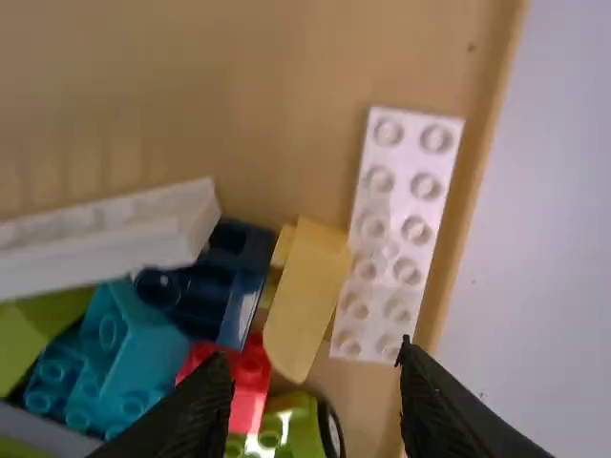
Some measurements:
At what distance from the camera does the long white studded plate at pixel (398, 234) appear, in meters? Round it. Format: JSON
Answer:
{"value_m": 0.14}
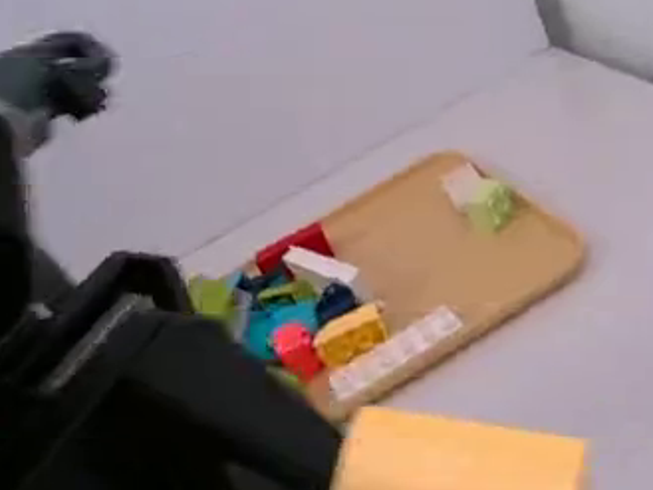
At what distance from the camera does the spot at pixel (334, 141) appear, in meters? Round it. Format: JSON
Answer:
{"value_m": 0.84}
